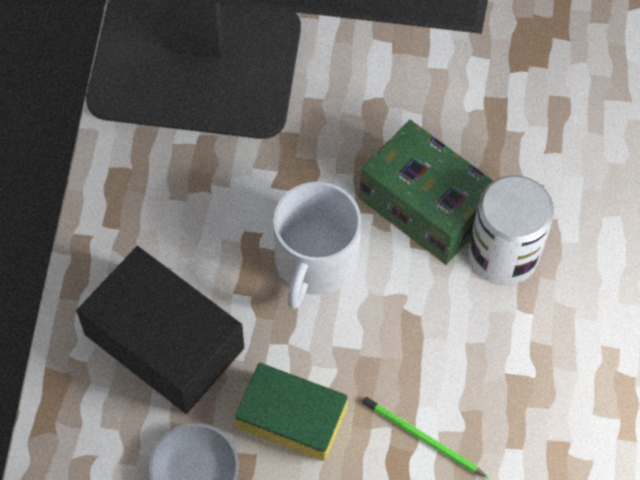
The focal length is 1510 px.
<question>What's the depth to the sponge at (291, 411)?</question>
<answer>1.46m</answer>
<question>The point at (275, 27): how much farther than the box at (161, 329)?</question>
<answer>0.22m</answer>
<question>distance from camera to the can at (510, 229)?</question>
<answer>1.46m</answer>
<question>How far does the camera sit from the pencil at (423, 436)?</question>
<answer>1.48m</answer>
<question>Depth of the point at (272, 437) from the viewer?</question>
<answer>1.47m</answer>
<question>How far from the camera would you say the point at (174, 350) is?</question>
<answer>1.45m</answer>
<question>What's the z-distance of the point at (235, 83) from the camera?</question>
<answer>1.65m</answer>
<question>Check whether the distance from the camera to the point at (477, 206) exceeds 4m.</question>
<answer>No</answer>
